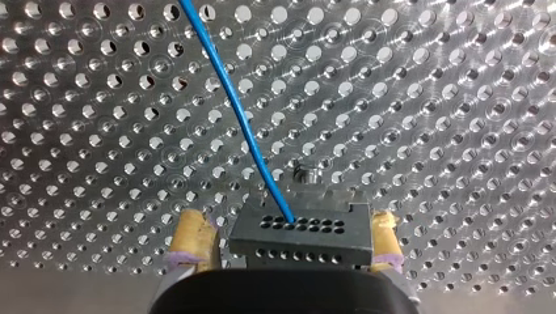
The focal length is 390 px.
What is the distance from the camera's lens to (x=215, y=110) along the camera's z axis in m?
0.26

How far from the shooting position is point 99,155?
0.901ft

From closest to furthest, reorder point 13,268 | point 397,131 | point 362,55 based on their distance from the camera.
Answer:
point 362,55, point 397,131, point 13,268

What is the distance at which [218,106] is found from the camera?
0.830 ft

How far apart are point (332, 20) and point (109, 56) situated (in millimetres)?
135

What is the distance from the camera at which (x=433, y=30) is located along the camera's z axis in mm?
225

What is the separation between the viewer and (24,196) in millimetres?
294

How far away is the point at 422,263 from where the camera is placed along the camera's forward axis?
301 millimetres

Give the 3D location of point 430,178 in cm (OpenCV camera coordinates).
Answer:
(10.2, 0.7, 26.8)

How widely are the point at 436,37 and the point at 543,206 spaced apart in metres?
0.14

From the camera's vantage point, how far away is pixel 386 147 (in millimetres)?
260

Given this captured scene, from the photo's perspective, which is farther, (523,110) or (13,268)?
(13,268)

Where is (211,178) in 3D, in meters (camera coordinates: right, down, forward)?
(-0.048, 0.007, 0.279)

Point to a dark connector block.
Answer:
[298, 232]

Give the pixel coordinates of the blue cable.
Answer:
(241,124)

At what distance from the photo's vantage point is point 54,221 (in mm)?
304

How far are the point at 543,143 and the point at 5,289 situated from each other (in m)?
0.43

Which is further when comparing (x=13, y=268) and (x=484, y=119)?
(x=13, y=268)

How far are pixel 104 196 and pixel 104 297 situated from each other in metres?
0.10
